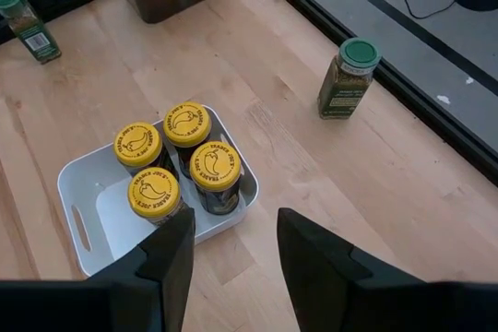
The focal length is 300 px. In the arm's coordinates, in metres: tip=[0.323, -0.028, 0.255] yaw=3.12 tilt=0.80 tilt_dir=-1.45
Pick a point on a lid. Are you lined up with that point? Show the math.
Lid: at (188, 123)
Where the gripper would land, going straight down: (250, 279)
Gap right in the image ≈ -0.052 m
Gap up in the image ≈ 0.141 m
Image right, in the arm's axes = (cos(yaw), sin(yaw)) = (cos(3.12), sin(3.12)) = (-1.000, 0.022)
Image up, in the arm's axes = (-sin(yaw), cos(yaw)) = (-0.022, -1.000)
Move = gap right · image right + gap up · image up = -0.052 · (-1.000, 0.022) + 0.141 · (-0.022, -1.000) = (0.049, -0.142) m
Goal = tip + move = (0.323, -0.028) + (0.049, -0.142) = (0.372, -0.170) m
Distance to move = √(0.049² + (-0.142)²) = 0.150 m
Lined up (within 0.02 m)? 0.150 ≥ 0.02, so no
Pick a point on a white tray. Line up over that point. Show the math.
White tray: at (93, 178)
Where the gripper would land, going straight down: (250, 279)
Gap right in the image ≈ -0.189 m
Gap up in the image ≈ 0.117 m
Image right, in the arm's axes = (cos(yaw), sin(yaw)) = (cos(3.12), sin(3.12)) = (-1.000, 0.022)
Image up, in the arm's axes = (-sin(yaw), cos(yaw)) = (-0.022, -1.000)
Move = gap right · image right + gap up · image up = -0.189 · (-1.000, 0.022) + 0.117 · (-0.022, -1.000) = (0.186, -0.121) m
Goal = tip + move = (0.323, -0.028) + (0.186, -0.121) = (0.509, -0.149) m
Distance to move = √(0.186² + (-0.121)²) = 0.222 m
Lined up before the move (within 0.02 m)? 0.222 ≥ 0.02, so no
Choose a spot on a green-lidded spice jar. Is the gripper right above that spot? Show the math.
Green-lidded spice jar: at (349, 74)
Where the gripper would land, going straight down: (250, 279)
Gap right in the image ≈ 0.126 m
Gap up in the image ≈ 0.210 m
Image right, in the arm's axes = (cos(yaw), sin(yaw)) = (cos(3.12), sin(3.12)) = (-1.000, 0.022)
Image up, in the arm's axes = (-sin(yaw), cos(yaw)) = (-0.022, -1.000)
Move = gap right · image right + gap up · image up = 0.126 · (-1.000, 0.022) + 0.210 · (-0.022, -1.000) = (-0.131, -0.207) m
Goal = tip + move = (0.323, -0.028) + (-0.131, -0.207) = (0.192, -0.235) m
Distance to move = √((-0.131)² + (-0.207)²) = 0.245 m
Lined up (within 0.02 m)? 0.245 ≥ 0.02, so no
